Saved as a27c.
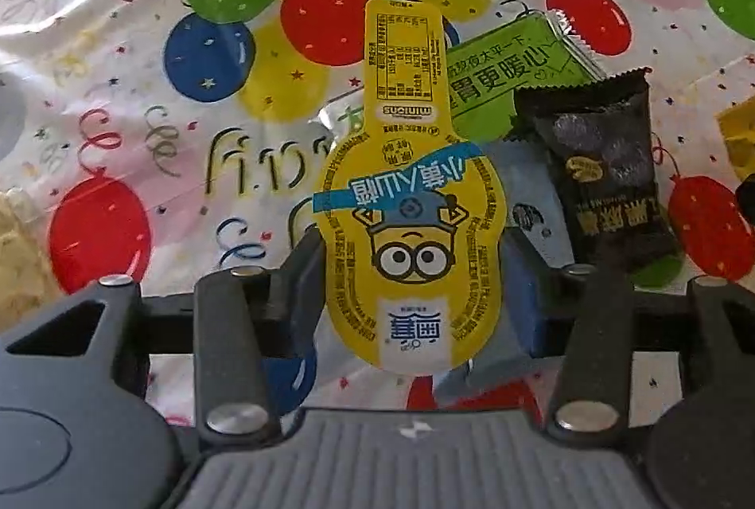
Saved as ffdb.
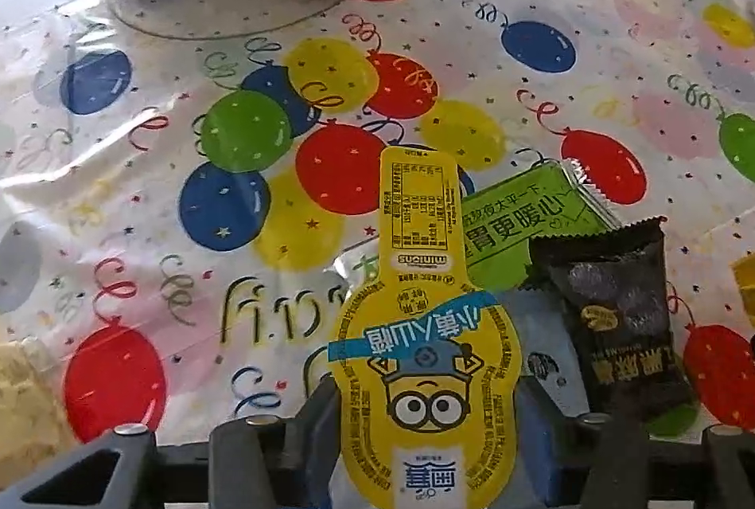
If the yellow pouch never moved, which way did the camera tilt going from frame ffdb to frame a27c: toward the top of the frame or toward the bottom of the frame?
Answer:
Toward the bottom of the frame
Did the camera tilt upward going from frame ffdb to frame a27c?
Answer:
No
